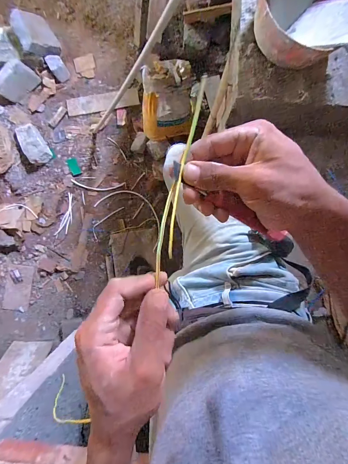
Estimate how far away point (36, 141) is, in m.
1.30
